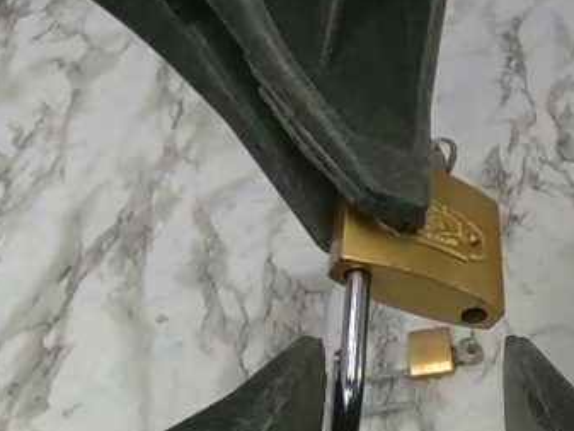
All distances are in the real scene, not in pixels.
A straight line from the spot at (489, 256) to the spot at (195, 270) would be 16.0 inches long.
Going straight from the marble table at (60, 268) to the brass padlock at (435, 252) covers 18.6 inches.
The brass padlock at (435, 252) lies at roughly 5.7 inches from the camera.
The marble table at (60, 268) has a depth from the camera of 22.7 inches.
Relative to the spot at (365, 235), the spot at (120, 351) is further back by 14.8 inches.
Along the camera's viewing axis, the spot at (195, 270) is 21.3 inches out.
